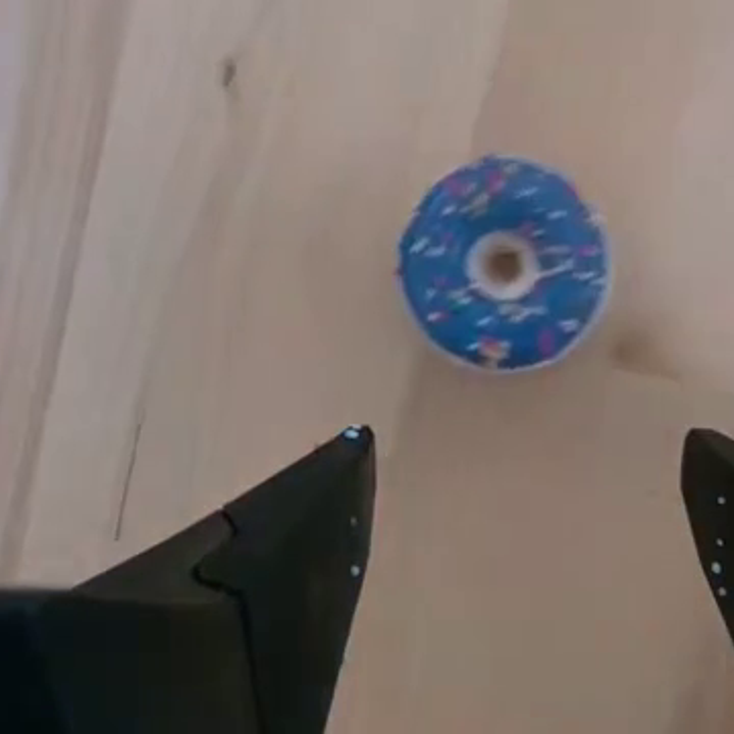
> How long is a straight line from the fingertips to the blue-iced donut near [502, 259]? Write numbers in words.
five centimetres
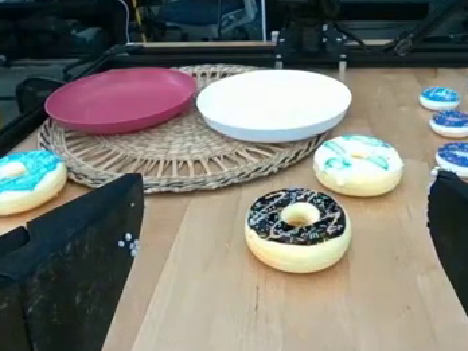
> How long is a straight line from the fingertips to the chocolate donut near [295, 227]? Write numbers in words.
twenty-three centimetres
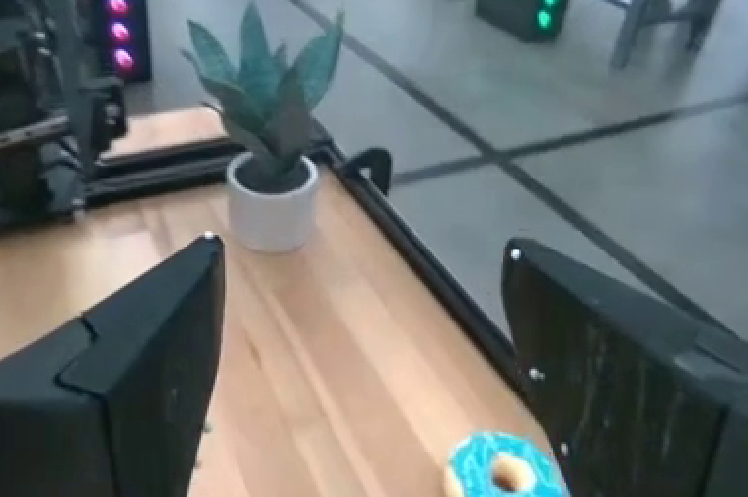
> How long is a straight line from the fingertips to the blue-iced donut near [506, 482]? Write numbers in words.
forty-three centimetres
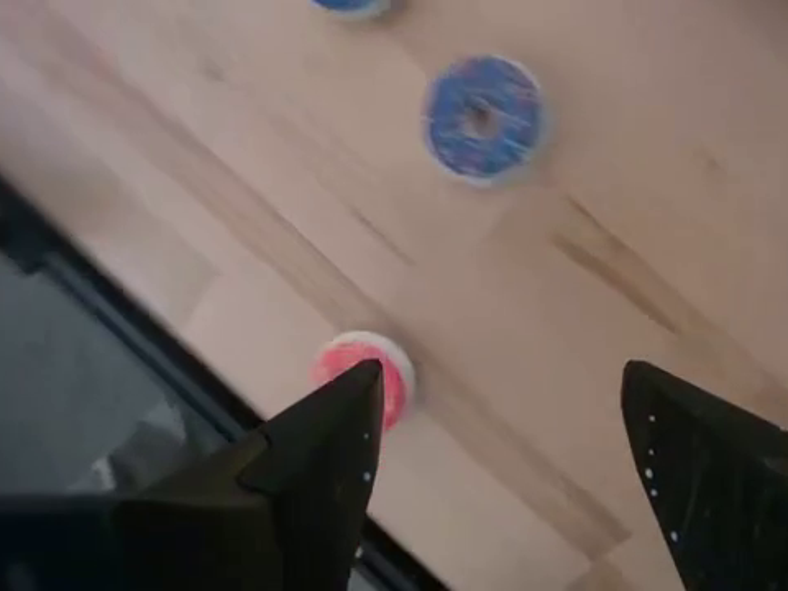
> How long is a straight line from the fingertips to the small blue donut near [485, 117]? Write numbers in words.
twelve centimetres
